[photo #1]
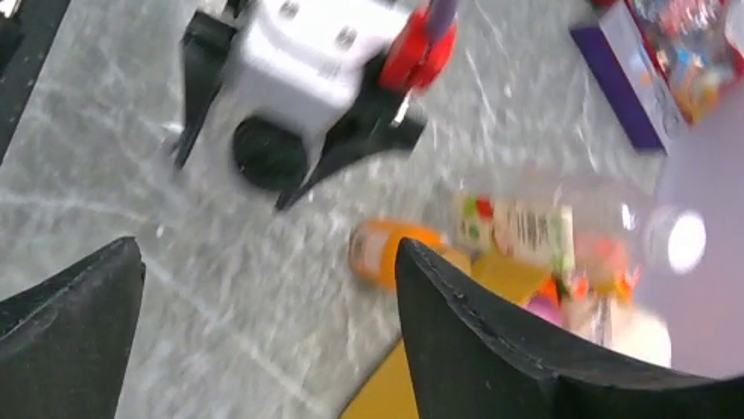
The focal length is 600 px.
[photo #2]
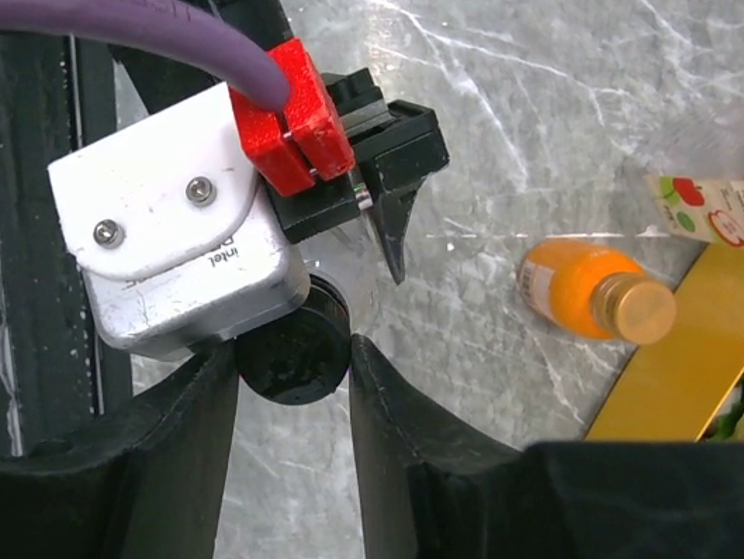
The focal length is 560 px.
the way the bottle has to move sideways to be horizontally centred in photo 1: left.
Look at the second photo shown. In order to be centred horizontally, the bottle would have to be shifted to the left.
